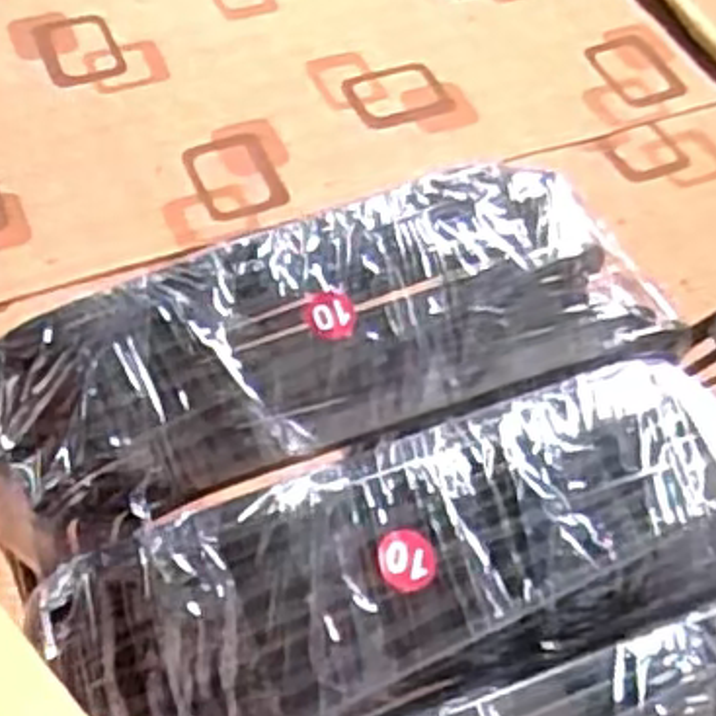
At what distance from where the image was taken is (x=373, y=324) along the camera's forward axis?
0.54m

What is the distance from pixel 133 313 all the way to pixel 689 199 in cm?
154.9

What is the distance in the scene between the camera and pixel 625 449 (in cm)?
52.8

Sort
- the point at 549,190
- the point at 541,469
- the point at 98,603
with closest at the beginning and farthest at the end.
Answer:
the point at 98,603 → the point at 541,469 → the point at 549,190

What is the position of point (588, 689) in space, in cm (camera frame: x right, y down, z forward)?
(9.1, 13.2, 46.2)

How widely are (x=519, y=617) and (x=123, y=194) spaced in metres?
1.40

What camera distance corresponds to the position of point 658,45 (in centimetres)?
209.5

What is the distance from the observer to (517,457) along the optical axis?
0.51 meters

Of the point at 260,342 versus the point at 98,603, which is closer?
the point at 98,603

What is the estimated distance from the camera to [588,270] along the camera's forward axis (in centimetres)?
58.7

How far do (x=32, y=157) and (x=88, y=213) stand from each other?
14.7 centimetres

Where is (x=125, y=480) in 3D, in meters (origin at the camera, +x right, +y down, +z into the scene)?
(-0.107, 0.056, 0.502)

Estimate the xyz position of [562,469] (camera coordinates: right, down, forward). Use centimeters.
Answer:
(9.3, 5.0, 51.6)

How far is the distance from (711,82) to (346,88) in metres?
0.68

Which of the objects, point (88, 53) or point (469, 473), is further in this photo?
point (88, 53)

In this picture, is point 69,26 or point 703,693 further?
point 69,26

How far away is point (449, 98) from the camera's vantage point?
194.0 centimetres

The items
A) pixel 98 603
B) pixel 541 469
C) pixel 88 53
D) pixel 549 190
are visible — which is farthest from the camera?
pixel 88 53

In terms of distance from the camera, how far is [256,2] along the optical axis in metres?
2.01

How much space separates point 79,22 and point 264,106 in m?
0.40

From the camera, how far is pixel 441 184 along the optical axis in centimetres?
59.0

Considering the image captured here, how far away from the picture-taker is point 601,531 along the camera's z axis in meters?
0.51

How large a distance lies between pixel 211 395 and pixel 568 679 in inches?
7.82
